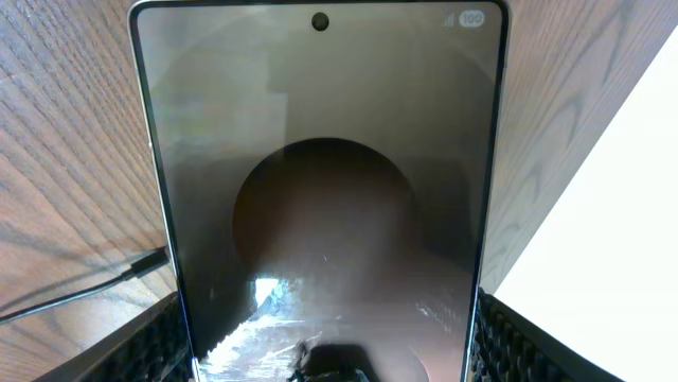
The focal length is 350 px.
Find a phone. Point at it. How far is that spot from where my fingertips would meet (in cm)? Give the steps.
Where the fingertips would meet: pixel (338, 313), depth ≈ 9.5 cm
Phone: pixel (321, 102), depth ≈ 7.3 cm
Forward = object depth − fingertip depth = 7.3 − 9.5 = -2.2 cm
Right of the fingertips ≈ -0.3 cm
Down from the fingertips ≈ -5.3 cm
Distance = √(forward² + right² + down²) = √((-2.2)² + (-0.3)² + (-5.3)²) = 5.7 cm
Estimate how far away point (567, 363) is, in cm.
6.1
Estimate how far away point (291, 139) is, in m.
0.076
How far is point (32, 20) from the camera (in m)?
0.129
